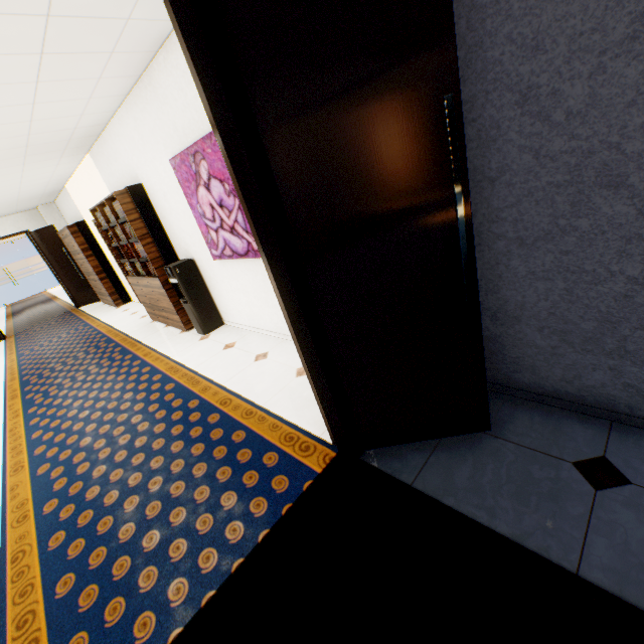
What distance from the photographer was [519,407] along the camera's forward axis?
2080mm

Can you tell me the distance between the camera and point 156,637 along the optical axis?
1519 millimetres

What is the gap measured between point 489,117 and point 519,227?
1.81 feet

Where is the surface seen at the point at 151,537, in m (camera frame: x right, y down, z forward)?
(-1.06, 1.34, 2.01)

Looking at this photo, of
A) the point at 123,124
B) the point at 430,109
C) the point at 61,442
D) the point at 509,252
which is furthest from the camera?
the point at 123,124

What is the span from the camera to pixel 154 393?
3.67 m

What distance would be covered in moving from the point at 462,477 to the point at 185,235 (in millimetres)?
4277

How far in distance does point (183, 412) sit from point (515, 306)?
2.96 m

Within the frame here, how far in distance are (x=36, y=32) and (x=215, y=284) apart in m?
2.83

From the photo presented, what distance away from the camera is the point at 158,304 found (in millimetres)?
5547

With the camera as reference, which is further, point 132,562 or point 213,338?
point 213,338

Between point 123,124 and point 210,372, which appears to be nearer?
point 210,372

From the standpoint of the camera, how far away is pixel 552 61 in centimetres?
129

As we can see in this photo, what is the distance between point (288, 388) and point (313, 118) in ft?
7.40

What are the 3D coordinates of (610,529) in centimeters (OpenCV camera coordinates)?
(124, 90, 139)

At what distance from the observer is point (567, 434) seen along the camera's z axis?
5.99ft

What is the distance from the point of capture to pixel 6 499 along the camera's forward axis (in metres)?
2.76

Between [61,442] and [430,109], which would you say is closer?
[430,109]

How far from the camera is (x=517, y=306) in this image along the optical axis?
1869 mm

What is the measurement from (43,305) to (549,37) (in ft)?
56.5

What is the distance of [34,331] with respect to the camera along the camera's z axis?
893cm

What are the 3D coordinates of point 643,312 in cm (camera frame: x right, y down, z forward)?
(149, -4, 149)

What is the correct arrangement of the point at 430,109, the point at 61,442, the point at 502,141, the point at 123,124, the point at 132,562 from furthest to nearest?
the point at 123,124
the point at 61,442
the point at 132,562
the point at 502,141
the point at 430,109
